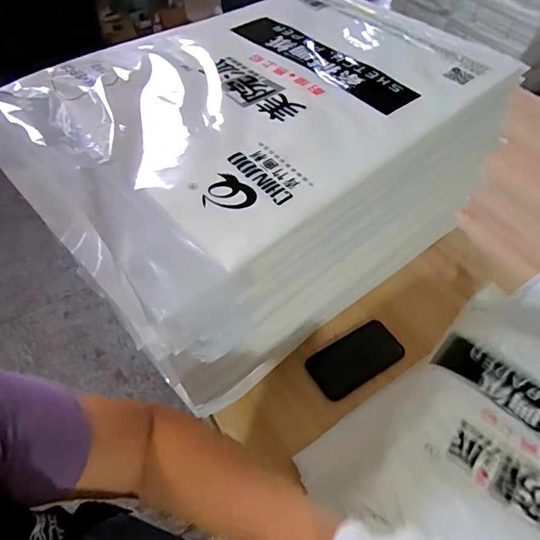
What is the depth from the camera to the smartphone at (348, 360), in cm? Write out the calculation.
Edge pixels: (316, 385), (392, 334)
Real size across the line of sight ≈ 14.5 cm
Apparent size = √((392 - 316)² + (385 - 334)²) = 92 px
Focal length ≈ 420 px
Distance from the camera = focal length · real size / apparent size = 420 · 14.5 / 92 = 66.2 cm
